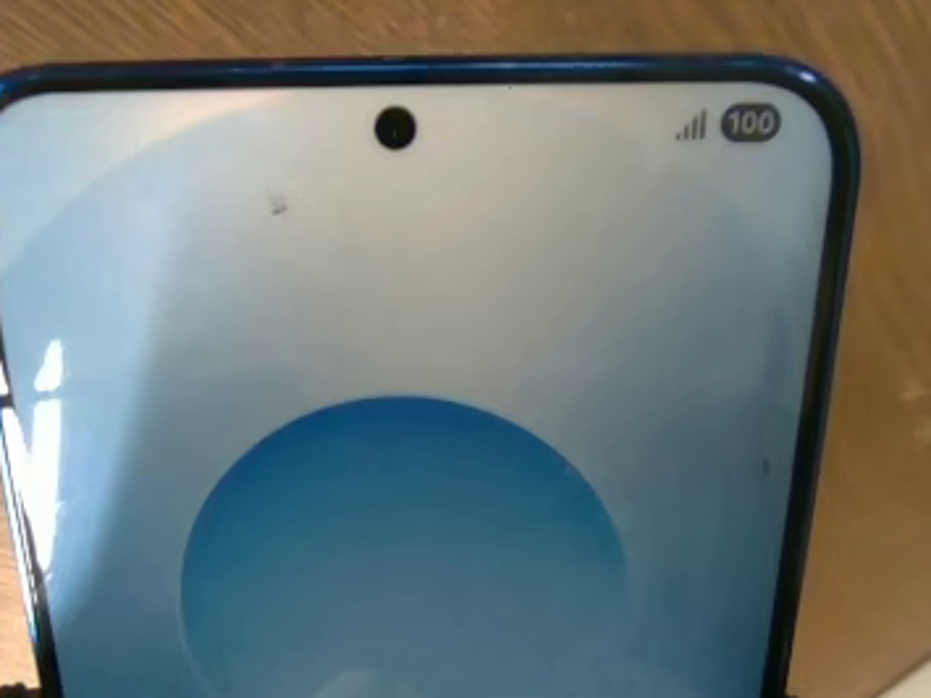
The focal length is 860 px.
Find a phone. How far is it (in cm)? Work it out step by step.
Position in the image: (407, 303)
Edges: (6, 486), (811, 486)
Size in the image = 811 - 6 = 805 px
Physical size ≈ 7.2 cm
Distance from the camera = focal length · physical size / size in the image = 860 · 7.2 / 805 = 7.7 cm
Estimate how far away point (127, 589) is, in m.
0.079
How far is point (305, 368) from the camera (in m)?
0.073
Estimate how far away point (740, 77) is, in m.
0.065
